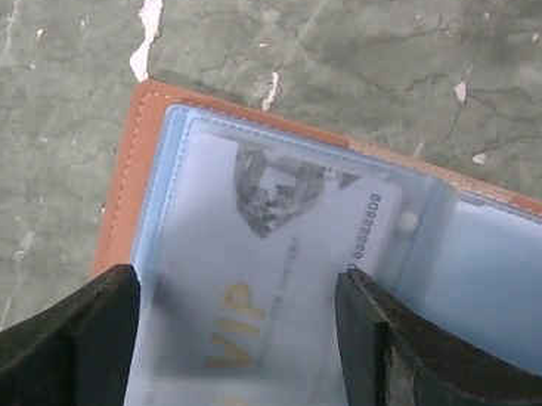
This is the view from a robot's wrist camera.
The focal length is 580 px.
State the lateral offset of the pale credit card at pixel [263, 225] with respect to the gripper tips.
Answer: About 0.4 cm right, I think.
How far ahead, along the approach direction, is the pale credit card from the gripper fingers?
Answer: 1.2 cm forward.
